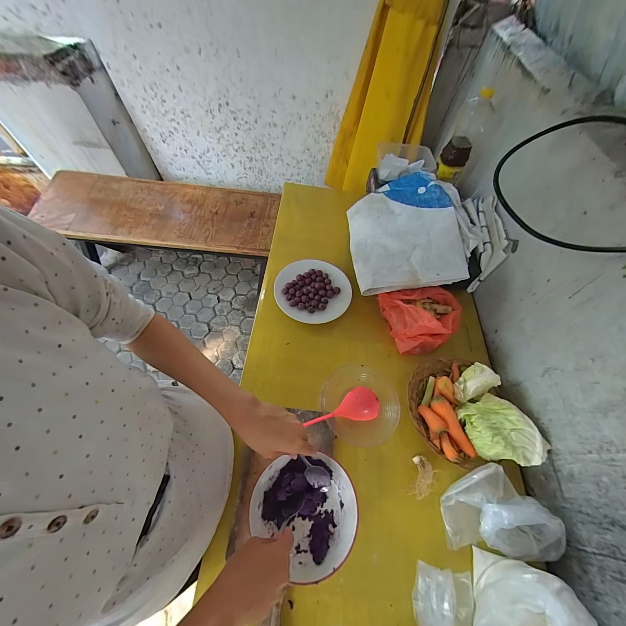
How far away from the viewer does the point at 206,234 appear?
114.6cm

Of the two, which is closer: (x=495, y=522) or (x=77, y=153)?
(x=495, y=522)

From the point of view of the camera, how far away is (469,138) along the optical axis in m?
0.729

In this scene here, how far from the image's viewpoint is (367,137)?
3.458 feet

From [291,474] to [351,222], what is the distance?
65.3 centimetres

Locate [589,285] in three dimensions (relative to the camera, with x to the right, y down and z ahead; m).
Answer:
(0.472, -0.046, 0.450)

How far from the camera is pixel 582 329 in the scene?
45.3 centimetres

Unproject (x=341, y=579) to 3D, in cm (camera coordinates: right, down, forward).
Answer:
(4.8, 44.0, 43.4)

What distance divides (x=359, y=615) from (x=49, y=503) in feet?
1.619

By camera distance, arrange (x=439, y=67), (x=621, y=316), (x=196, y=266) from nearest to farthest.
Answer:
(x=621, y=316) → (x=439, y=67) → (x=196, y=266)

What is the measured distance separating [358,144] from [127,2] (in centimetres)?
85.4

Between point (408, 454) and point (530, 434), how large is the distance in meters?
0.223

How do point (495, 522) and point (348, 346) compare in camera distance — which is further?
point (348, 346)

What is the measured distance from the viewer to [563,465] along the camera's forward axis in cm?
46.4

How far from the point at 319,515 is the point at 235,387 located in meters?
0.293

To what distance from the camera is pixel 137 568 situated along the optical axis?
278mm

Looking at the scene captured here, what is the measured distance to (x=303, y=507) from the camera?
0.434 metres

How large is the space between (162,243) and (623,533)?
4.791 ft

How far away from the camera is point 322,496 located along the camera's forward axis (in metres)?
0.460

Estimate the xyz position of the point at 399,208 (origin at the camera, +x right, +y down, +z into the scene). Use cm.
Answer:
(23.5, -28.2, 71.1)

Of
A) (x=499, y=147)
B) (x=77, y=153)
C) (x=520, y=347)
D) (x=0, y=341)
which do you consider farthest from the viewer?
(x=77, y=153)

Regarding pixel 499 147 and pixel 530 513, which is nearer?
pixel 530 513

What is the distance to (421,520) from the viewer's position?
0.482 metres
